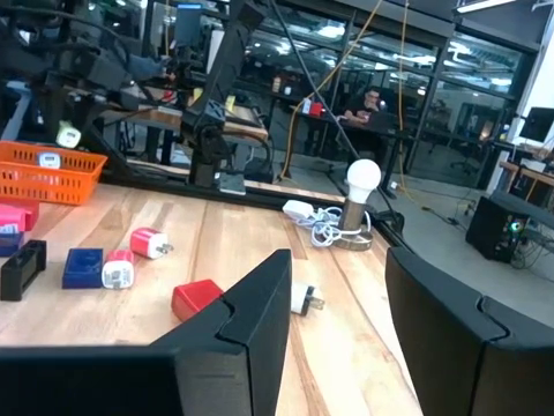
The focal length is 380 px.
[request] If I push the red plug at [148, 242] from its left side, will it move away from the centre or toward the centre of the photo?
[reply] toward the centre
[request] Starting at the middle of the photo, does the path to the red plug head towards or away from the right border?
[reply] away from
